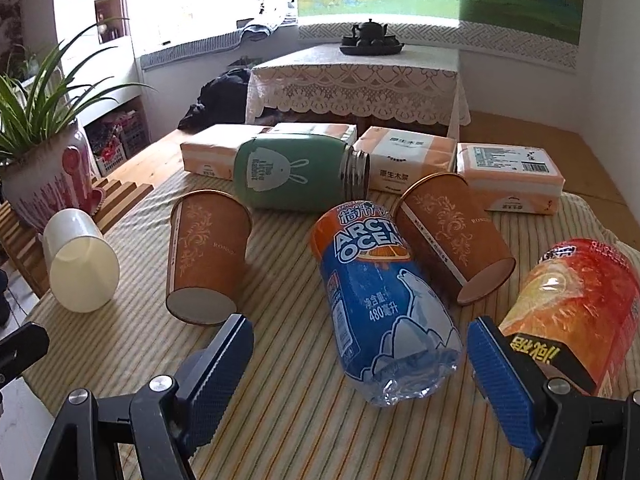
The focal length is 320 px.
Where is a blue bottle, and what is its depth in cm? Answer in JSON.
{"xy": [383, 308], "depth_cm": 15.3}
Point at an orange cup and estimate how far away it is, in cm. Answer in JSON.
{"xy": [206, 256], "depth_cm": 19.8}
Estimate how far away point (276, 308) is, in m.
0.232
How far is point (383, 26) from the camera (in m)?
1.067
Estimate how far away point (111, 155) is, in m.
1.910
